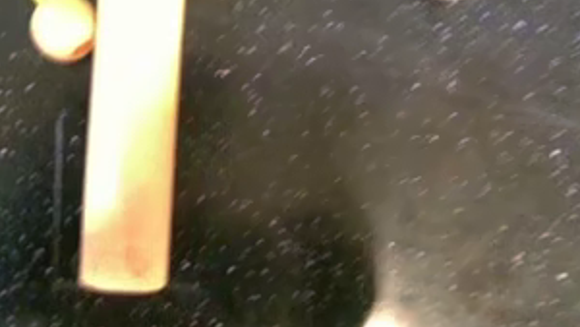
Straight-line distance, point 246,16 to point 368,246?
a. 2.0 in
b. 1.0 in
a.
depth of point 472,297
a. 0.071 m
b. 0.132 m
b.
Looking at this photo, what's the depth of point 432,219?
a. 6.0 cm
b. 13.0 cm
b.
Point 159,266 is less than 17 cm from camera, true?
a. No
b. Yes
b.
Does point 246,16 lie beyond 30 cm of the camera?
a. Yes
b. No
b.
